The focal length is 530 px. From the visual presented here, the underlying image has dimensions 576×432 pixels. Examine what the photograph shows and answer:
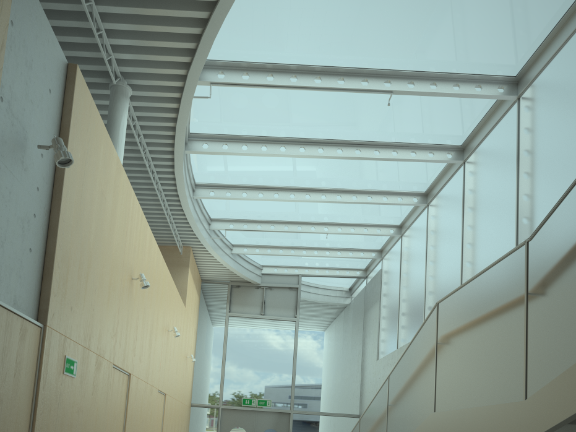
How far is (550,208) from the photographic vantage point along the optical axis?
6204 mm

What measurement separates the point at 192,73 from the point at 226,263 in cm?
717

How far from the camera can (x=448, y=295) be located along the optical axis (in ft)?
14.8

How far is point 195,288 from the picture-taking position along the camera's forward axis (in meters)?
13.4

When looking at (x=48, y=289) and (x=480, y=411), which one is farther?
(x=48, y=289)

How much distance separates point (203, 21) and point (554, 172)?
160 inches

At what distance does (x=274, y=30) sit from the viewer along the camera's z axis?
6.83 metres

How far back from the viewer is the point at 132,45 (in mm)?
6387

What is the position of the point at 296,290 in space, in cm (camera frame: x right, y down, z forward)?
(23, 207, 1519)

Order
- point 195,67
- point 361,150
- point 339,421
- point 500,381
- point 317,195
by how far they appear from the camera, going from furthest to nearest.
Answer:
1. point 339,421
2. point 317,195
3. point 361,150
4. point 195,67
5. point 500,381

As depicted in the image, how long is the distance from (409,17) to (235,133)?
3.15 meters

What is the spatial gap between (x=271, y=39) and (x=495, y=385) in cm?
495

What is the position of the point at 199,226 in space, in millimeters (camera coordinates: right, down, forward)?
(-1797, 218, 11135)

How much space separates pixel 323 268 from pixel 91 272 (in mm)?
11015

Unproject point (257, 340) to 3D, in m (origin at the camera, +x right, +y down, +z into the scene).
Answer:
(-0.86, 3.38, 14.47)

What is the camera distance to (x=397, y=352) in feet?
36.5

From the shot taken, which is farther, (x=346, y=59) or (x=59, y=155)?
(x=346, y=59)

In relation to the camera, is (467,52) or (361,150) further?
(361,150)

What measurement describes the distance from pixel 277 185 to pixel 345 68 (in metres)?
3.47

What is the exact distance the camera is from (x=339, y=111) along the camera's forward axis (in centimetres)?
828

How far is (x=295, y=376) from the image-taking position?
46.4 feet

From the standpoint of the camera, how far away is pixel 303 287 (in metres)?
15.2

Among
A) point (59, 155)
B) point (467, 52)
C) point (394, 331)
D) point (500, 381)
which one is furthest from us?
point (394, 331)
